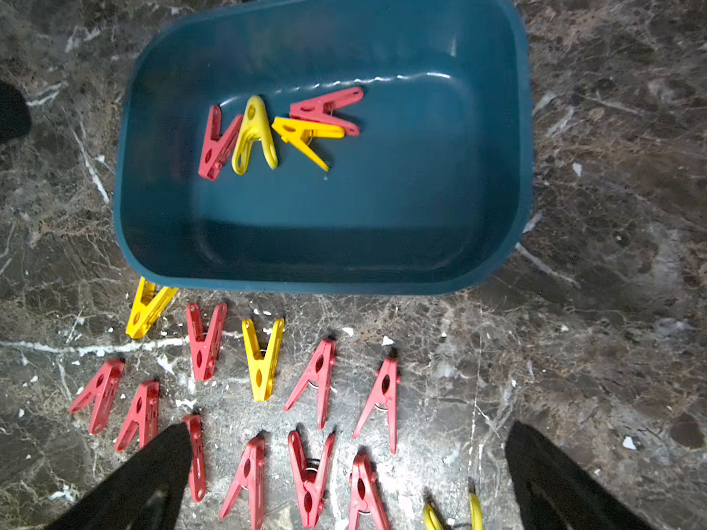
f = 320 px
Give me the fingertip distance to the red clothespin seen at (100,390). Report lengths in m. Answer in JSON.
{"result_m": 0.265}
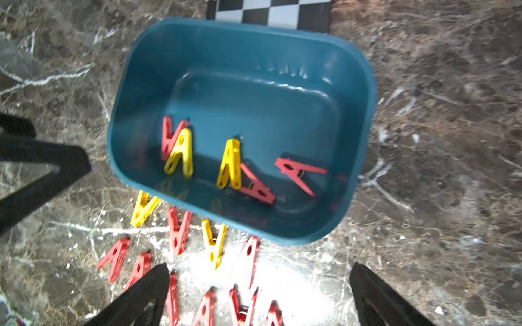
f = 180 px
Give me the fingertip distance to the shallow teal plastic storage box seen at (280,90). Report lengths in m. Answer in JSON.
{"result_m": 0.188}
